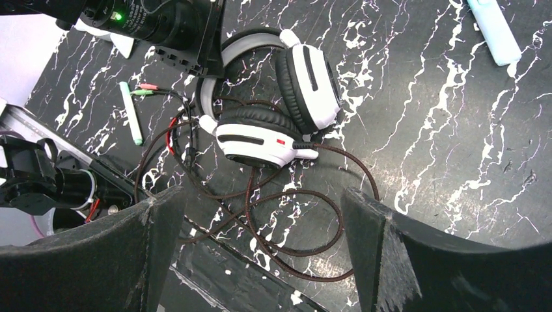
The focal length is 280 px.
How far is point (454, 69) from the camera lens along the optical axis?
0.33m

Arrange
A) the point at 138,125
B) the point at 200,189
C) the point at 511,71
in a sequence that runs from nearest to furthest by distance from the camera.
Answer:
the point at 511,71
the point at 200,189
the point at 138,125

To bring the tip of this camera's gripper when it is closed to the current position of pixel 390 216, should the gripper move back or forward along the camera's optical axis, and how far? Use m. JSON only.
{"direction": "back", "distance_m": 0.052}

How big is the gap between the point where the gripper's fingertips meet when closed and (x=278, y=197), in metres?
0.22

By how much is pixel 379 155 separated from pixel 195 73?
24.3 centimetres

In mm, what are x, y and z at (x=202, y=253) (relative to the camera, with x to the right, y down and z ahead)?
(-102, 131, 387)

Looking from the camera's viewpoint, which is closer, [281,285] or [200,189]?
[281,285]

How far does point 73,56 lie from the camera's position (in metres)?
0.56

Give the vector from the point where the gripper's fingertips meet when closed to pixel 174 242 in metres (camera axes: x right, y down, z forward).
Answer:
(-0.040, 0.022, -0.017)

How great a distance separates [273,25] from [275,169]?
219mm

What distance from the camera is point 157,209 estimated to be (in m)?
0.11

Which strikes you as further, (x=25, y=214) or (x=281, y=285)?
(x=25, y=214)

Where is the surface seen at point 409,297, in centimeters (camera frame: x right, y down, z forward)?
(3.6, 3.8, 7.6)

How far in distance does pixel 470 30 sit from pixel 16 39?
0.77 m

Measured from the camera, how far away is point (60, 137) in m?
0.52

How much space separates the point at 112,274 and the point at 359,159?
0.996 ft

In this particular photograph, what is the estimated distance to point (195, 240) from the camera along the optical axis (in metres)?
0.39

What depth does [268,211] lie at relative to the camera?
0.37 metres

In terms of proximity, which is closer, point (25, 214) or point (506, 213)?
point (506, 213)

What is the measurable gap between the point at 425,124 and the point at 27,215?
0.67 metres

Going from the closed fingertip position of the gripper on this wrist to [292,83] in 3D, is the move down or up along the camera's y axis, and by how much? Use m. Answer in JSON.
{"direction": "up", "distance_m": 0.096}

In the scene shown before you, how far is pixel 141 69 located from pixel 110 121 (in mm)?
104

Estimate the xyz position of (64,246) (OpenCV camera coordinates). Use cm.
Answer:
(-5.2, 2.2, 6.8)

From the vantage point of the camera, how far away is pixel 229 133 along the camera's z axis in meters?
0.30

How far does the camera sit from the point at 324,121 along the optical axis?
306 millimetres

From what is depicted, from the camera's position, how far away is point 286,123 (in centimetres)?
30.3

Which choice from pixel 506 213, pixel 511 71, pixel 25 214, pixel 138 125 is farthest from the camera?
pixel 25 214
